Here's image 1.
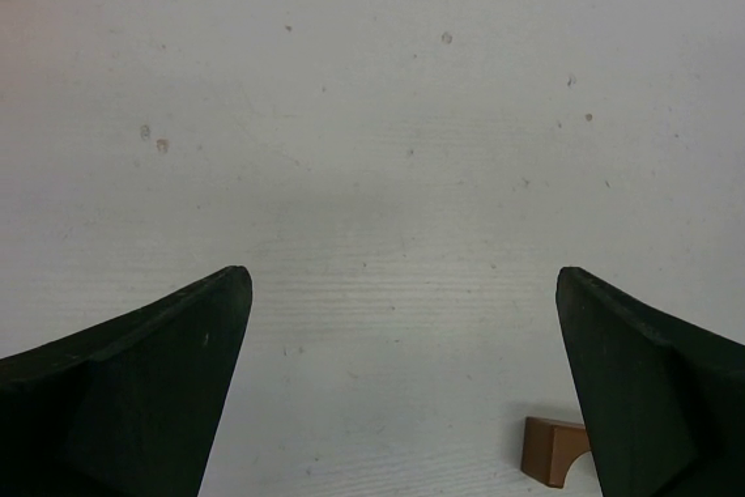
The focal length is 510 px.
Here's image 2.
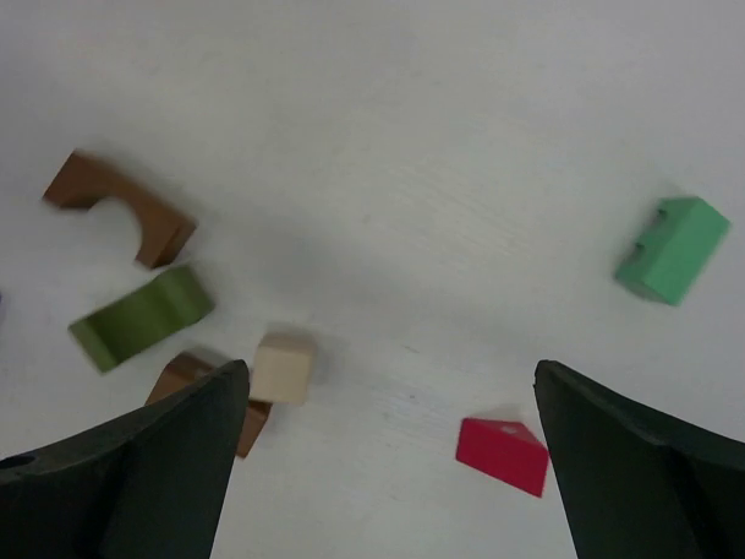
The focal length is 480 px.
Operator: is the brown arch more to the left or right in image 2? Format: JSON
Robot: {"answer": "left"}
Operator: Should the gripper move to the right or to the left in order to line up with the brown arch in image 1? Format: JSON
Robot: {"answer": "right"}
